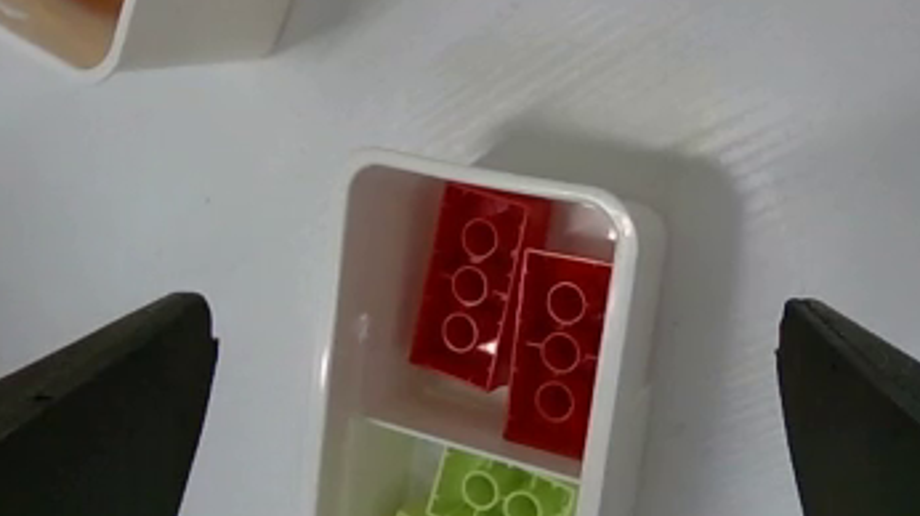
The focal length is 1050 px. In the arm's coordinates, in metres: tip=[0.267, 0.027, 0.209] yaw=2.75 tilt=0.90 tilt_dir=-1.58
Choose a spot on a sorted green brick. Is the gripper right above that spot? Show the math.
Sorted green brick: pixel (498, 501)
Where the gripper would land: (786, 218)
Gap right in the image ≈ -0.087 m
Gap up in the image ≈ -0.093 m
Image right, in the arm's axes = (cos(yaw), sin(yaw)) = (cos(2.75), sin(2.75)) = (-0.924, 0.382)
Image up, in the arm's axes = (-sin(yaw), cos(yaw)) = (-0.382, -0.924)
Move = gap right × image right + gap up × image up = -0.087 × (-0.924, 0.382) + (-0.093) × (-0.382, -0.924) = (0.116, 0.053) m
Goal = tip + move = (0.267, 0.027) + (0.116, 0.053) = (0.383, 0.080) m
Length of the move = √(0.116² + 0.053²) = 0.128 m
Lined up (within 0.02 m)? 0.128 ≥ 0.02, so no
